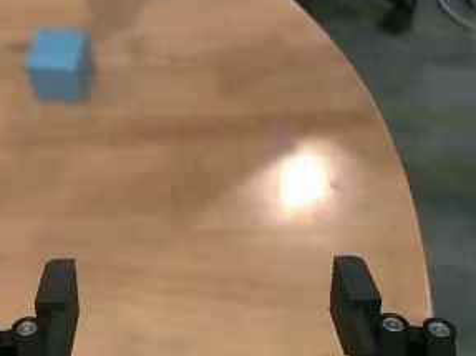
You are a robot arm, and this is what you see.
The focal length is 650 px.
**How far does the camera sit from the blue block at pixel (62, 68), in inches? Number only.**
14.1

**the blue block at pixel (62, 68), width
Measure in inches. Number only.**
1.5

